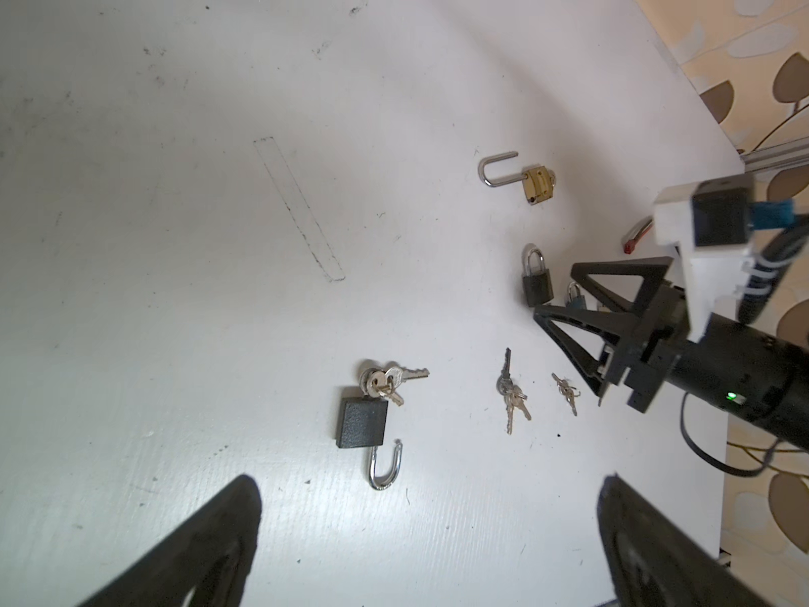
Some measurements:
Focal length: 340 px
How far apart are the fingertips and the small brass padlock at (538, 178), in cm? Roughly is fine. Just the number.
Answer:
30
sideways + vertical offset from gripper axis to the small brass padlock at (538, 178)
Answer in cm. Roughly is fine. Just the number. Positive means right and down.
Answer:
(11, -4)
